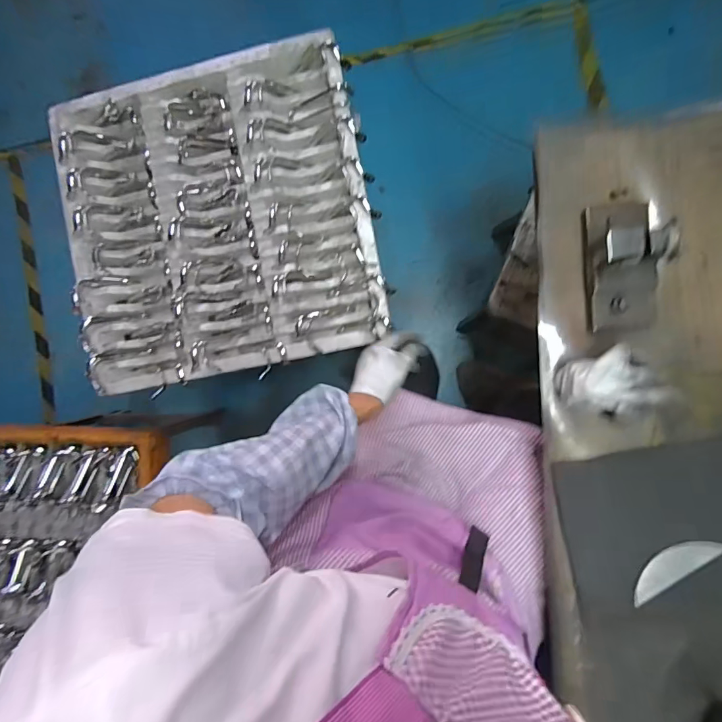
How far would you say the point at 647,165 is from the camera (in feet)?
1.563

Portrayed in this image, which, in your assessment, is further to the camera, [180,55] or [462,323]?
[180,55]

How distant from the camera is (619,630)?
1.548 feet

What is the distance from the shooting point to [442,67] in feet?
4.260

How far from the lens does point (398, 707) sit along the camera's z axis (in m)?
0.195

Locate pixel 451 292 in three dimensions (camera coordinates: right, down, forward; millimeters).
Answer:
(277, -209, 1331)

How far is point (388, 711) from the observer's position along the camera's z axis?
191 mm

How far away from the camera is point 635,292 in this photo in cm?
45.8

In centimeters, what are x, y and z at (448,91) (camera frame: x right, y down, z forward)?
(26.6, -81.6, 131.5)

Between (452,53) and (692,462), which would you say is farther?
(452,53)

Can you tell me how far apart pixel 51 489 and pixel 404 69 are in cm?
143.2

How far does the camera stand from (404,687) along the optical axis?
204 mm

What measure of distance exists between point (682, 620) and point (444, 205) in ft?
3.675

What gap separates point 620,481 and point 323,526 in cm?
34.4

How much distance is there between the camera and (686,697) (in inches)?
18.51

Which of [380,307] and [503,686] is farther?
[380,307]

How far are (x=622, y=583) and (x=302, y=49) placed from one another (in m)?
0.914

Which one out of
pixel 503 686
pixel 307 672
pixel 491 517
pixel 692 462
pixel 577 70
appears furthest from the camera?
pixel 577 70

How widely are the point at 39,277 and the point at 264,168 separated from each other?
1261mm

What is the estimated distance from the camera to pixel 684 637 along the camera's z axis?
0.460 m

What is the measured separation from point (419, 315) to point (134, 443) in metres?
0.859

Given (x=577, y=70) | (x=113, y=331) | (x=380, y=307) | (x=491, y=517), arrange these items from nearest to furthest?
(x=491, y=517), (x=380, y=307), (x=113, y=331), (x=577, y=70)

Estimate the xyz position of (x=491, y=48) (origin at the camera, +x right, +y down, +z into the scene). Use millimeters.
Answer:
(377, -902, 1254)
